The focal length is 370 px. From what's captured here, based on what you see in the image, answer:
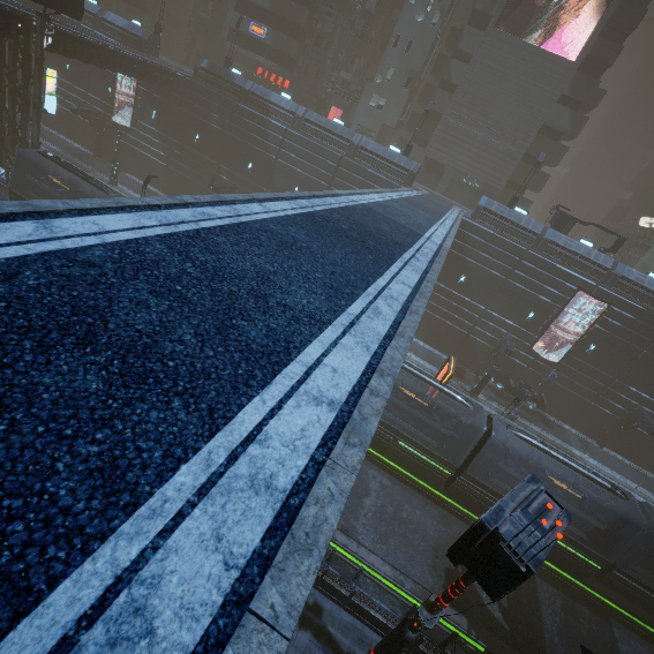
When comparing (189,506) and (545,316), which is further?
(545,316)

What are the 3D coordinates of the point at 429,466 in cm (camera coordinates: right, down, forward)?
(558, 754, 2015)

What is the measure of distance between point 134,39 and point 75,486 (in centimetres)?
4941

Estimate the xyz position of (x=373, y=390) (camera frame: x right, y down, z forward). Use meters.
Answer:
(0.53, 0.72, 4.22)

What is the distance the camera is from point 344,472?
121 inches

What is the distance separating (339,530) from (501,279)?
24706 mm

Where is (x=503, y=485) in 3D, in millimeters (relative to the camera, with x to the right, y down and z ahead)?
(9117, 8125, 19157)

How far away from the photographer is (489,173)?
3882 cm

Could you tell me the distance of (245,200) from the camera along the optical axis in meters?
8.46

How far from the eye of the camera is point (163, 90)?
121 ft

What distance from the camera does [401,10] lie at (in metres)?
37.9

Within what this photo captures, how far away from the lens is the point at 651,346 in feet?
96.7

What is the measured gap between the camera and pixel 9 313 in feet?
10.0

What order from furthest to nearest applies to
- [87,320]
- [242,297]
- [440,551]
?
[440,551], [242,297], [87,320]

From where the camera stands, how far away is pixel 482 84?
36.4 m

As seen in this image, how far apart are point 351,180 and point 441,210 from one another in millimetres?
10848

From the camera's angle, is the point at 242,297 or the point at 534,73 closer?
the point at 242,297

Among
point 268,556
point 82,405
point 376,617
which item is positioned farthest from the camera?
point 376,617

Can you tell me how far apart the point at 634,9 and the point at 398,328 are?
48.2 meters

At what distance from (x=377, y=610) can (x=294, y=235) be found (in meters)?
13.4

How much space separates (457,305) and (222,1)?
45.5 metres

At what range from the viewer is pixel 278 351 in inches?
162

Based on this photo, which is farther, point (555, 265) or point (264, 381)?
point (555, 265)
